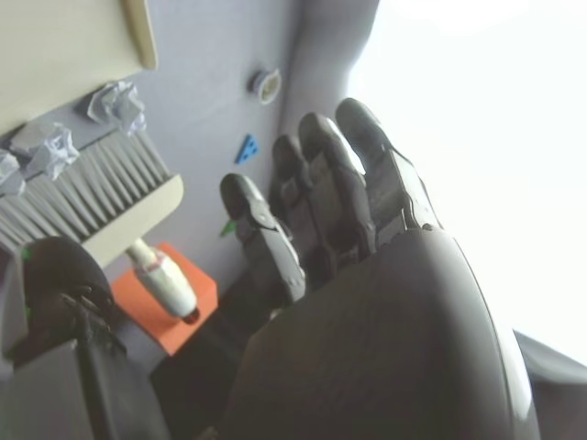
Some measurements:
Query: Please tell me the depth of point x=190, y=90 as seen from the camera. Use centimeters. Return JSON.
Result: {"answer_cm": 32.1}
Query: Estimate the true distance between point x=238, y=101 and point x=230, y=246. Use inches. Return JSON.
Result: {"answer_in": 14.2}
